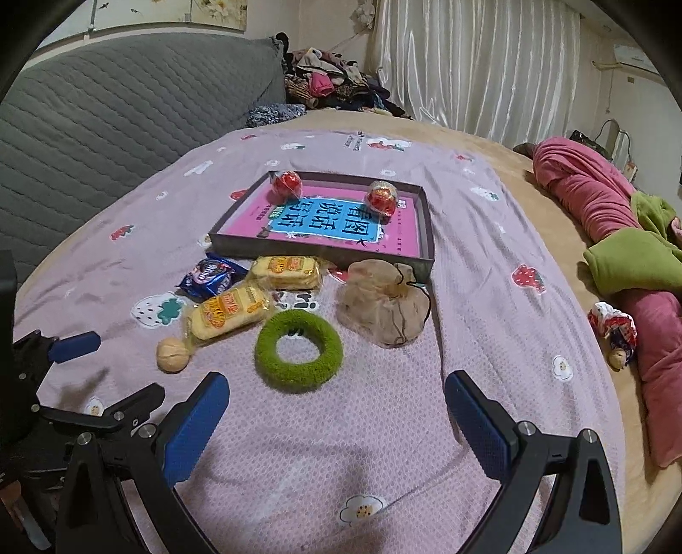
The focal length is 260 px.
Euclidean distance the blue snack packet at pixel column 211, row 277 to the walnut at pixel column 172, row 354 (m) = 0.104
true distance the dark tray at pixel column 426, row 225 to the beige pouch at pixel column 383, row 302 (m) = 0.194
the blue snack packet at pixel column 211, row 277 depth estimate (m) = 0.274
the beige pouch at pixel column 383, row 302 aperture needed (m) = 0.088
